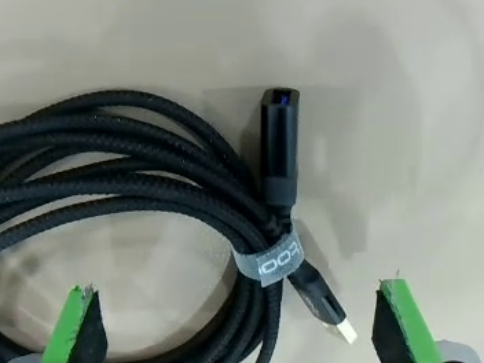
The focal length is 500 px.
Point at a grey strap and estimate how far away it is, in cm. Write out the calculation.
Pixel: (268, 260)
Opposite edges: (241, 272), (302, 250)
Apparent span = sqrt((302 - 241)^2 + (272 - 250)^2) = 65 px
Physical span: about 1.9 cm
Depth = focal length * physical span / apparent span = 500 * 1.9 / 65 = 14.6 cm
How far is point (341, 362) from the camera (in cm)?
18.5
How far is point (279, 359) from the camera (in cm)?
18.0
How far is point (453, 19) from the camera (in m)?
0.142
